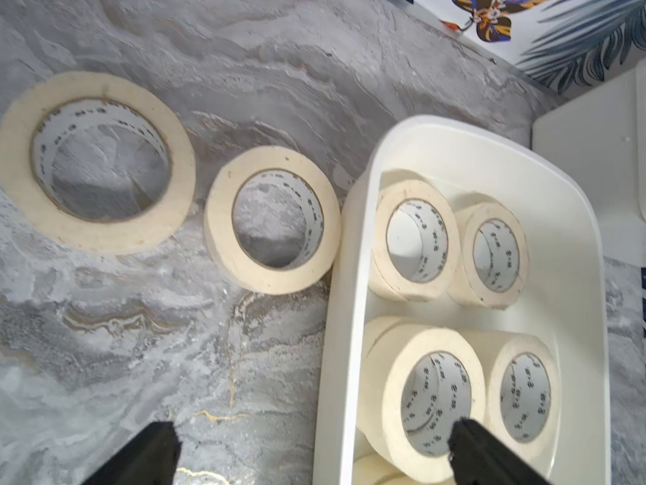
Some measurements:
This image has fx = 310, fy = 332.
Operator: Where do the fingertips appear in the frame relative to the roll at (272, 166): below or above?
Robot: Below
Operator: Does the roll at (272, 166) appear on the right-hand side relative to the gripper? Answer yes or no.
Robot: No
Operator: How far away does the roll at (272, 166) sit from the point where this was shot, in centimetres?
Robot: 25.9
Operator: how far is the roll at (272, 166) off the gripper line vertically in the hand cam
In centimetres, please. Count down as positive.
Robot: -3.8
